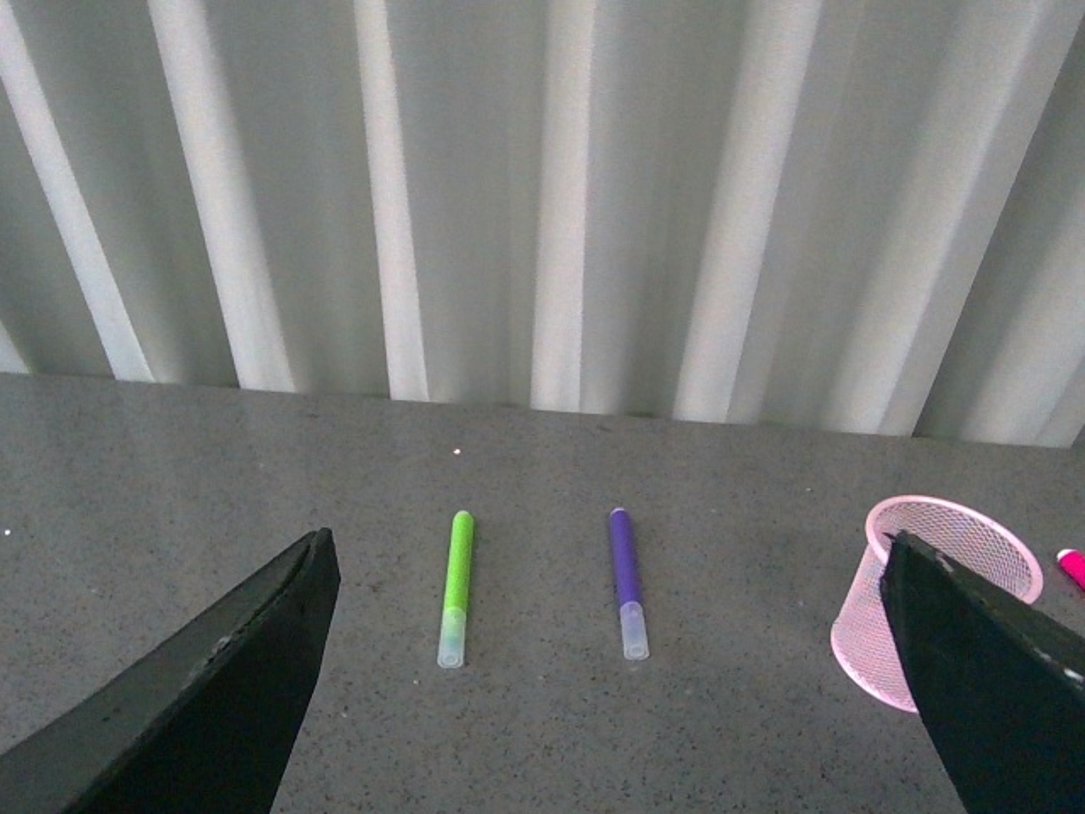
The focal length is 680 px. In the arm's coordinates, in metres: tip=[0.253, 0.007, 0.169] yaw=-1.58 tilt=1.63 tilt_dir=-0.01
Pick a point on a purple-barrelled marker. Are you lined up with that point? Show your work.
Purple-barrelled marker: pixel (631, 614)
Going straight down, the gripper lands: below the picture
Gap right in the picture ≈ 0.058 m
Gap up in the picture ≈ 0.257 m
Picture right, in the arm's axes = (cos(yaw), sin(yaw)) = (cos(-1.58), sin(-1.58)) = (-0.009, -1.000)
Picture up, in the arm's axes = (-sin(yaw), cos(yaw)) = (1.000, -0.009)
Move = gap right × picture right + gap up × picture up = 0.058 × (-0.009, -1.000) + 0.257 × (1.000, -0.009) = (0.256, -0.060) m
New position = tip + move = (0.253, 0.007) + (0.256, -0.060) = (0.509, -0.053) m
Length of the move = √(0.256² + (-0.060)²) = 0.263 m
Lined up (within 0.02 m)? 0.263 ≥ 0.02, so no
